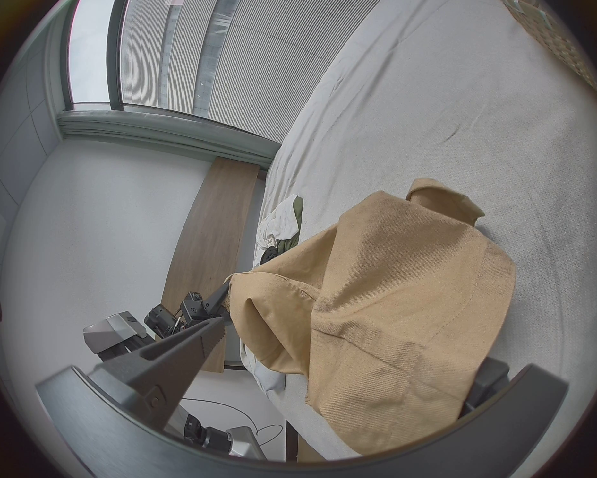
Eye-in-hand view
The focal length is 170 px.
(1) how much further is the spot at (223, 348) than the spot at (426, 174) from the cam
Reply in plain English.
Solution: The spot at (223, 348) is more remote from the camera than the spot at (426, 174) by 0.58 m.
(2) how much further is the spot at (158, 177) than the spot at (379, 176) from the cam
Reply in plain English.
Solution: The spot at (158, 177) is more remote from the camera than the spot at (379, 176) by 0.79 m.
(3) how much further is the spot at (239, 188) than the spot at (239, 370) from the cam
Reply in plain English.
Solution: The spot at (239, 188) is more remote from the camera than the spot at (239, 370) by 0.48 m.
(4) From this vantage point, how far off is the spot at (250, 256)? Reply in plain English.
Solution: The distance between the lens and the spot at (250, 256) is 1.05 m.
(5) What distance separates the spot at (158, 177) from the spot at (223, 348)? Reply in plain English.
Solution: Between the spot at (158, 177) and the spot at (223, 348), the distance is 1.30 m.
